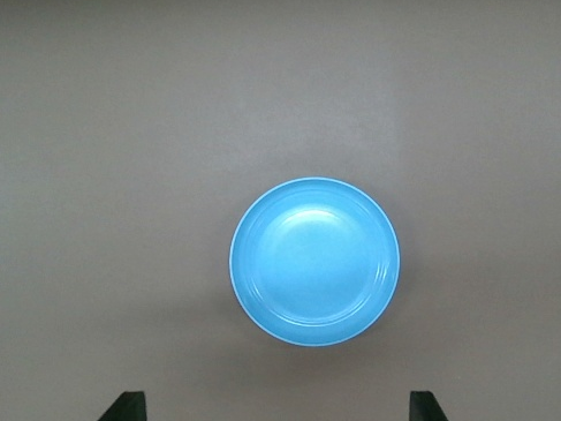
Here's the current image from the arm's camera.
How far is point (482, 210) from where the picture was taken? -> 532 mm
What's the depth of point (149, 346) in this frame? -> 547 mm
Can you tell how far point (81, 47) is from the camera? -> 544 mm
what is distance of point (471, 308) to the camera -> 534 mm
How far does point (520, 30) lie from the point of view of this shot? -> 528 mm
